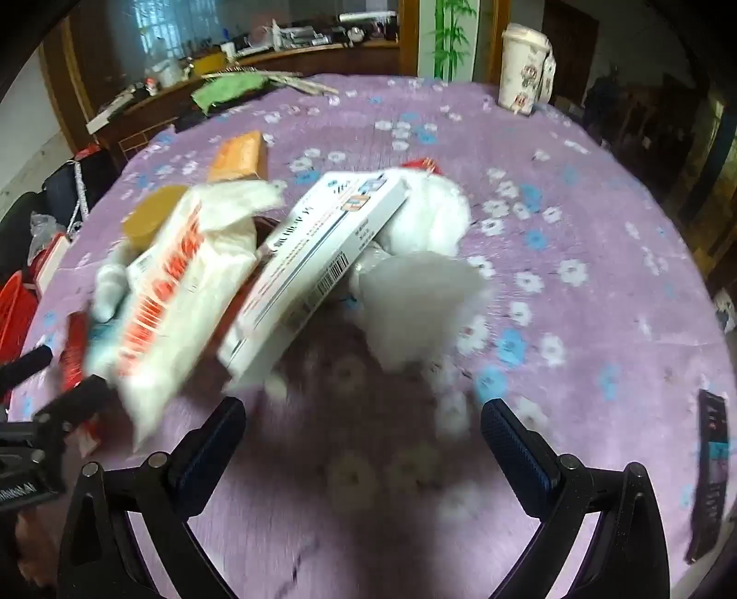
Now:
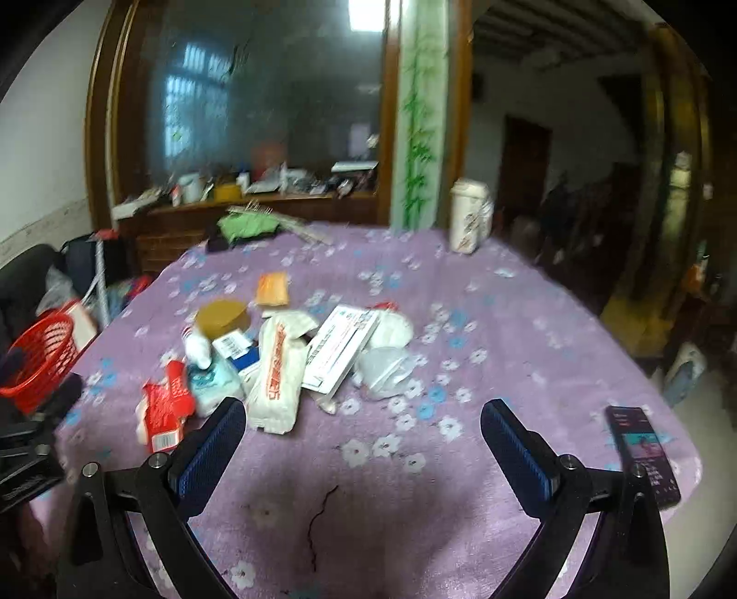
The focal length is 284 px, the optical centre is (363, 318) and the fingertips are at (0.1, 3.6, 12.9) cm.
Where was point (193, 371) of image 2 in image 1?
[92, 328]
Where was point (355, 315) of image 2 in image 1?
[354, 184]
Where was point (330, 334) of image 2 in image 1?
[298, 223]
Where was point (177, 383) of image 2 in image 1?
[71, 355]
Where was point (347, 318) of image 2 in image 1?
[338, 191]
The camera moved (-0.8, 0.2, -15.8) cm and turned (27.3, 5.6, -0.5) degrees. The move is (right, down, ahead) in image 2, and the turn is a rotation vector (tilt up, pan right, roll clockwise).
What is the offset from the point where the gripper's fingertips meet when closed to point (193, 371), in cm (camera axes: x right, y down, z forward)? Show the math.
Same point in image 1: (92, 328)
Lens distortion: too large to triangulate
Estimated depth ≈ 25.3 cm
Right of the camera ≈ -17.7 cm
Down from the camera ≈ 5.5 cm
From the fingertips = (right, down, depth) - fingertips = (-17.7, 5.5, 25.3) - (0.1, 3.6, 12.9) = (-17.8, 1.9, 12.4) cm
Between the fingers? no
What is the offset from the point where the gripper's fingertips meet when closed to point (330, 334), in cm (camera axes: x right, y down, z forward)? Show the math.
Same point in image 1: (298, 223)
Lens distortion: small
Without the rotation = (298, 223) rotated by (-27.3, -5.6, 0.5) degrees = (271, 361)
Shift in x = 271 - 330 = -59 px
Pixels from centre = 271 - 363 = -92 px
Depth = (focal length · move right - pixels from centre · move ahead) / shift = (284 · (-0.8) - (-92) · (-15.8)) / (-59) = (-227.2 - 1453.6) / (-59) = -1680.8 / (-59) = 28.5 cm
Right of the camera = (x - centre x) · depth / focal length = (330 - 363) · 28.5 / 284 = -3.3 cm
Down from the camera = (y - centre y) · depth / focal length = (334 - 318) · 28.5 / 284 = 1.6 cm
From the fingertips = (right, down, depth) - fingertips = (-3.3, 1.6, 28.5) - (0.1, 3.6, 12.9) = (-3.4, -2.0, 15.6) cm
Between the fingers? no
